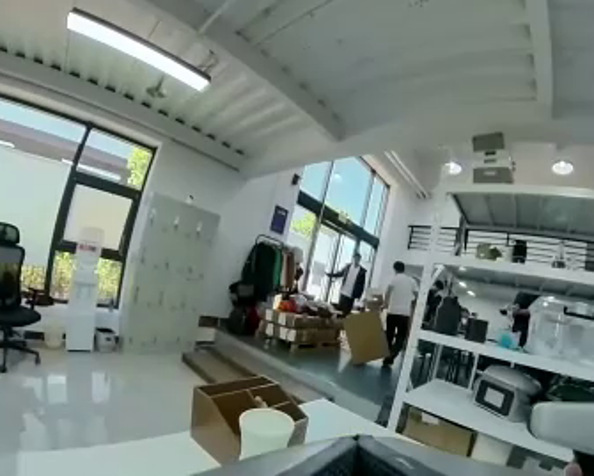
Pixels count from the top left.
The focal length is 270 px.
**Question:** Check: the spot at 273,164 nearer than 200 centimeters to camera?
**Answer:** nope

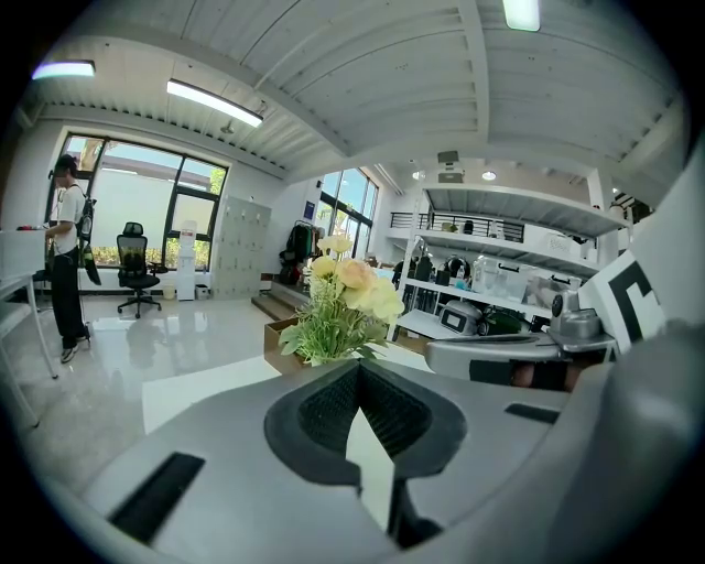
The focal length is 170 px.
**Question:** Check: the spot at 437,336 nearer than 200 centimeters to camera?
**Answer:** yep

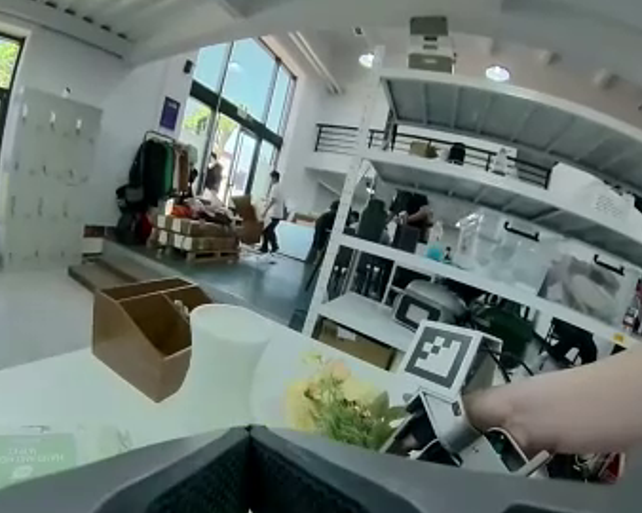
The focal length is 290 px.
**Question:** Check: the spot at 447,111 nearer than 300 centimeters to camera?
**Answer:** yep

